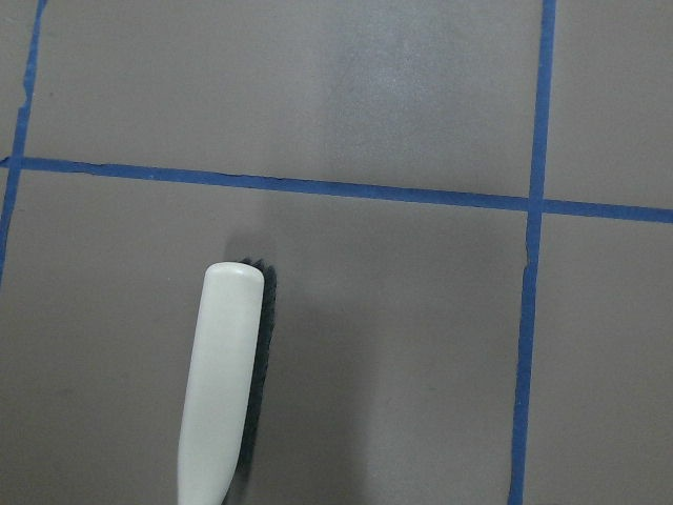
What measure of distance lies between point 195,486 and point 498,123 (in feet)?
1.059

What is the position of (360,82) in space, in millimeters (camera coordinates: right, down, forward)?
(17, -129, 373)

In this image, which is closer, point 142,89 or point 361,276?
point 361,276

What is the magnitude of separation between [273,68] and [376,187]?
0.124 m

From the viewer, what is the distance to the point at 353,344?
1.167ft

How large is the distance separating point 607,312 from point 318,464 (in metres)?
0.233

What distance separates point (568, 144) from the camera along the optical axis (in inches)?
14.05

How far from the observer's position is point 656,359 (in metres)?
0.339

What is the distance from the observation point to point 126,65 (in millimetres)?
388

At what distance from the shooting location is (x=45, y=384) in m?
0.370

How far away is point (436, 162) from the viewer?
36.3 centimetres

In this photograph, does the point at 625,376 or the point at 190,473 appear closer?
the point at 190,473

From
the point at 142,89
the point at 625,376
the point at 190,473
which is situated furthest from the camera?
the point at 142,89

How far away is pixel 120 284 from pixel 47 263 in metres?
0.062

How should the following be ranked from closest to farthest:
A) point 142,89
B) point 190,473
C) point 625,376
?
point 190,473 → point 625,376 → point 142,89

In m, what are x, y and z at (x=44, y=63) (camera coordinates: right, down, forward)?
(-0.238, -0.152, 0.394)

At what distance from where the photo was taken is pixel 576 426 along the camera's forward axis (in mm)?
339

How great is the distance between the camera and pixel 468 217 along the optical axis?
14.07 inches

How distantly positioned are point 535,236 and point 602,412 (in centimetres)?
13.1

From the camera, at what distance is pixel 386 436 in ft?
1.142

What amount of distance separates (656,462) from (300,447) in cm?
24.8

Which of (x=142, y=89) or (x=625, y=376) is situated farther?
(x=142, y=89)

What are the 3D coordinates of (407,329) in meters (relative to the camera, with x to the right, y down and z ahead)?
(0.051, 0.057, 0.354)
